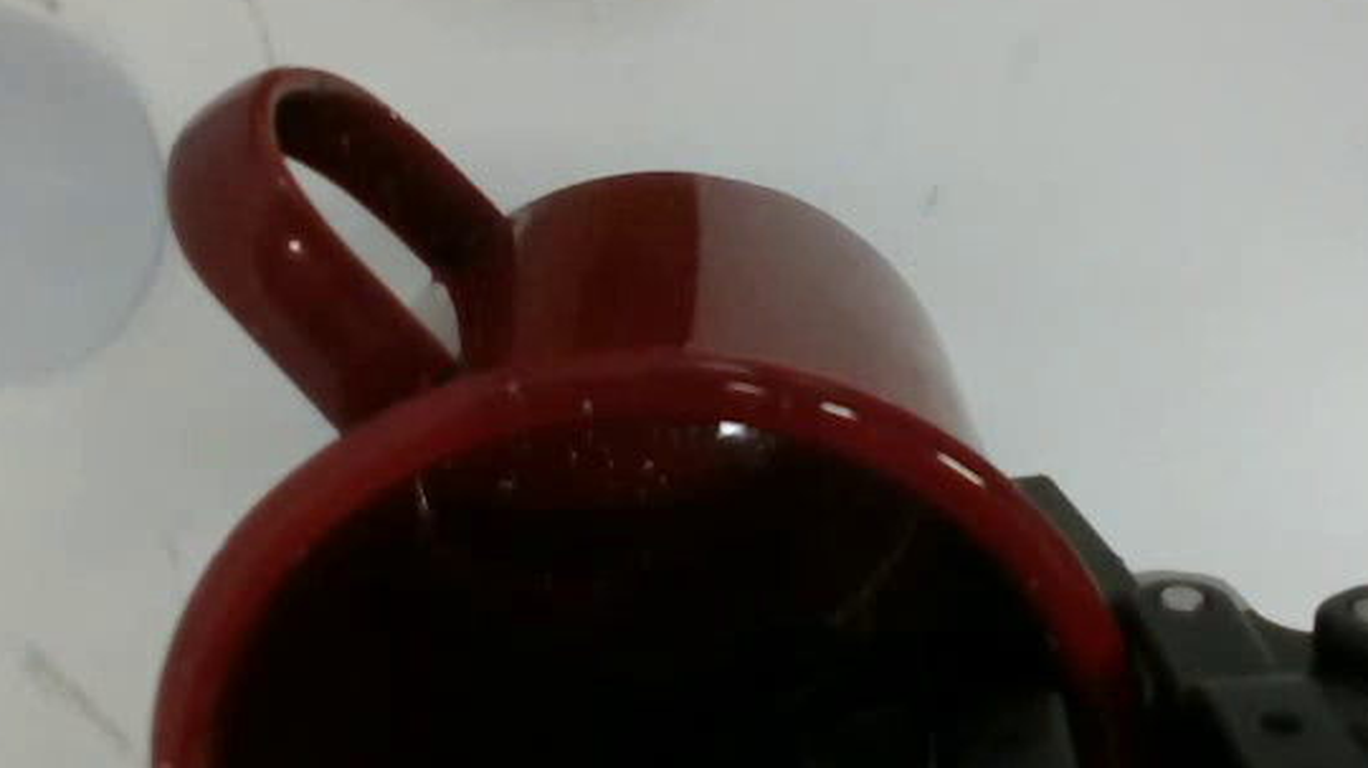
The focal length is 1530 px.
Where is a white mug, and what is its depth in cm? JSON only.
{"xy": [34, 214], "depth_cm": 36.0}
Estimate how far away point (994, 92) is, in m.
0.352
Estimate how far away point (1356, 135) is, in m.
0.339
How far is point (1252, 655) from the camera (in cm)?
13.7
